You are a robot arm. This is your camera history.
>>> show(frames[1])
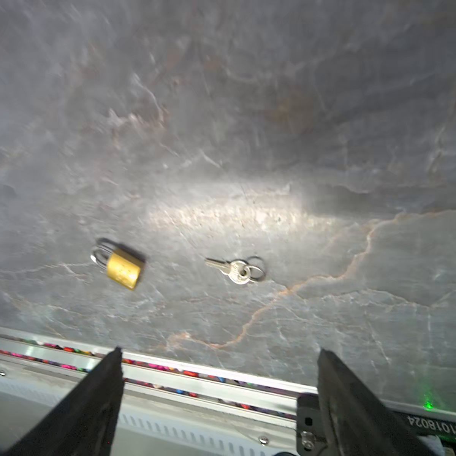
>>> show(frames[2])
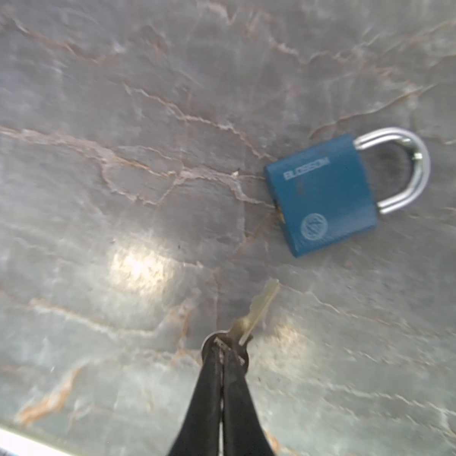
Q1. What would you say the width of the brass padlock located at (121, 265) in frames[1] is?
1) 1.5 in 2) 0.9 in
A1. 2) 0.9 in

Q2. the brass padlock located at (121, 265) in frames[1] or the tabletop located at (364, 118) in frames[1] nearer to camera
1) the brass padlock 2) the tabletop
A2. 2) the tabletop

